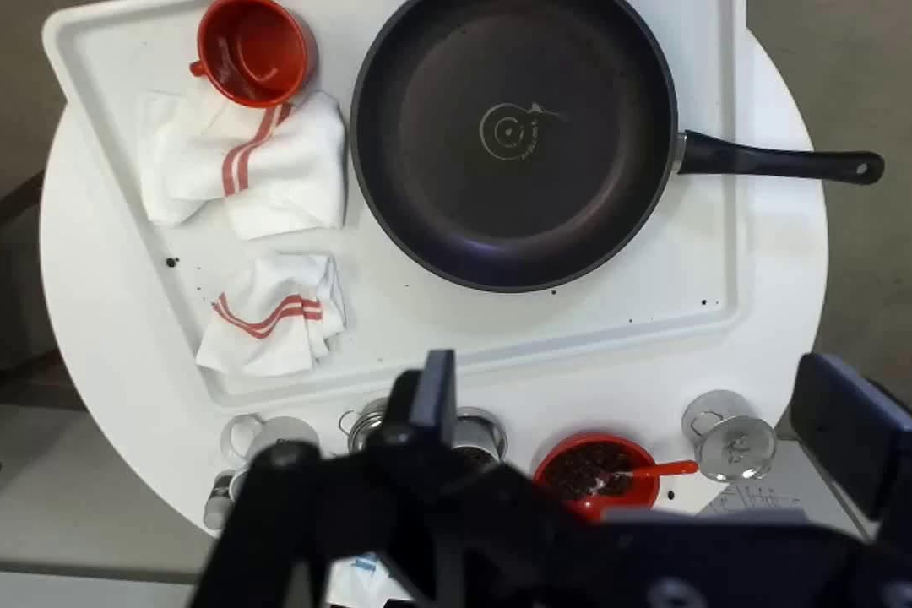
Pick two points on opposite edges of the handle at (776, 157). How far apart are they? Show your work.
True size ≈ 18.6 cm
Edge pixels: (682, 152), (884, 164)
Size in pixels = √((884 − 682)² + (164 − 152)²) = 202 px
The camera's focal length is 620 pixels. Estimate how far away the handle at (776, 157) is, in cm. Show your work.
Depth = focal length × true size ÷ size in pixels = 620 × 18.6 ÷ 202 = 57.1 cm
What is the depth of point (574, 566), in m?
0.079
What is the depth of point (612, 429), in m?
0.818
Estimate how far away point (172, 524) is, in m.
1.347
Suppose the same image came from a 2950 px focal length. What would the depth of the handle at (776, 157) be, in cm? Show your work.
Depth = focal length × true size ÷ size in pixels = 2950 × 18.6 ÷ 202 = 271.6 cm
